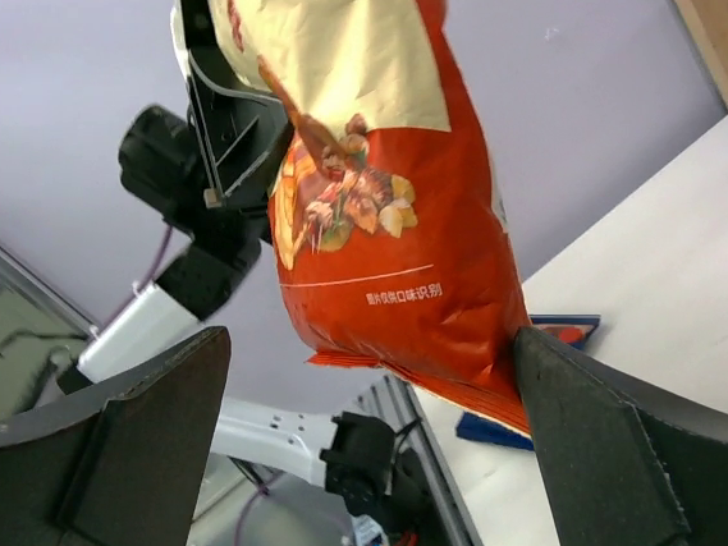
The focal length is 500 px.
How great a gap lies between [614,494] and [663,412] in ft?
0.059

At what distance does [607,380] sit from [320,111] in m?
0.103

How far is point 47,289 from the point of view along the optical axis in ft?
2.456

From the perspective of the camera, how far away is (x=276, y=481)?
2.837 feet

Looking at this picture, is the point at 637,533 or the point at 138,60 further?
the point at 138,60

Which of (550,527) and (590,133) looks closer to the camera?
(550,527)

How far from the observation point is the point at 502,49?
73.9 cm

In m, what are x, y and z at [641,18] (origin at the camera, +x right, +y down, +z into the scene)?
(0.427, -0.392, 0.754)

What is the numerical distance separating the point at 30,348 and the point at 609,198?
3.362 feet

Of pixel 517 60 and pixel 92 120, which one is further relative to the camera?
pixel 517 60

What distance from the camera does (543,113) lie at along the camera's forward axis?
777 millimetres

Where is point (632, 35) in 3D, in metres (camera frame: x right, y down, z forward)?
(0.416, -0.369, 0.760)

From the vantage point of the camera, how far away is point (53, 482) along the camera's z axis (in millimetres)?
70

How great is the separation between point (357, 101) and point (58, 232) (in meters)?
0.742

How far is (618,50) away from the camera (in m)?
0.764

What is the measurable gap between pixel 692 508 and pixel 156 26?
779 mm

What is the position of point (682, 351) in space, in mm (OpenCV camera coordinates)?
(334, 82, 513)

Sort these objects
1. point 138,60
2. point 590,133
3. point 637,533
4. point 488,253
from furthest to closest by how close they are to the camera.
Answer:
point 590,133
point 138,60
point 488,253
point 637,533

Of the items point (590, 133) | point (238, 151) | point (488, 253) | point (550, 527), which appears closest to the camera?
point (488, 253)

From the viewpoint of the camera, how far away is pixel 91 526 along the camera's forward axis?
79mm

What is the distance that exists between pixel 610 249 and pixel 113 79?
0.741 meters

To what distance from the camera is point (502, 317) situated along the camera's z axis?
137mm

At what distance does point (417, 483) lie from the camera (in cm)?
60.6
